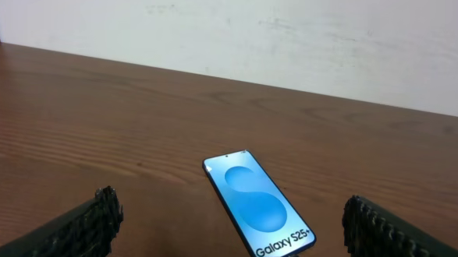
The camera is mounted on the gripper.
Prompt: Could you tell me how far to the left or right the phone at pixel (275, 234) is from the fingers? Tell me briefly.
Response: Just about 1.8 in to the right.

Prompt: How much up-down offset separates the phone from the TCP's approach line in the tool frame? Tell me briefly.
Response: A correction of 6.1 in down.

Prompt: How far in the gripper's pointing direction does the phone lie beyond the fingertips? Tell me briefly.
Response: Around 4.6 in to go.

